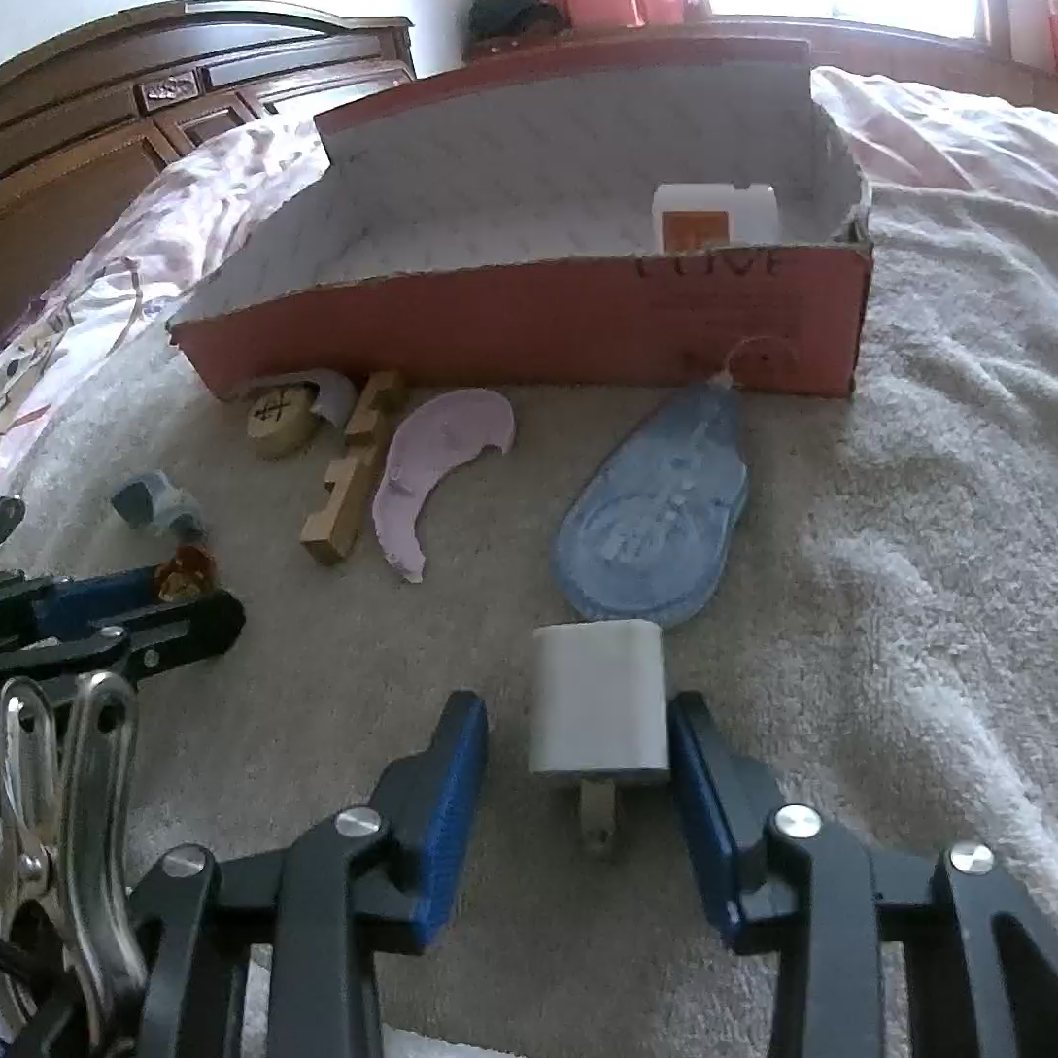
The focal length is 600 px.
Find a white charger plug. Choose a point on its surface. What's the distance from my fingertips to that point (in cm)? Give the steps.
Where the fingertips would meet: at (575, 721), depth: about 12.9 cm
White charger plug: at (596, 711), depth: about 10.3 cm
Ahead = object depth - fingertip depth = 10.3 - 12.9 = -2.6 cm
Right of the fingertips: about 0.3 cm
Down from the fingertips: about -0.9 cm
Total distance = sqrt(ahead^2 + right^2 + down^2) = sqrt((-2.6)^2 + 0.3^2 + (-0.9)^2) = 2.8 cm
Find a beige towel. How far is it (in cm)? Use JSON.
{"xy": [1032, 525], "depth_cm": 12.7}
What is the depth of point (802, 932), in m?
0.057
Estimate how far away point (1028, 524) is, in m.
0.128
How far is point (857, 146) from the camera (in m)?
0.297
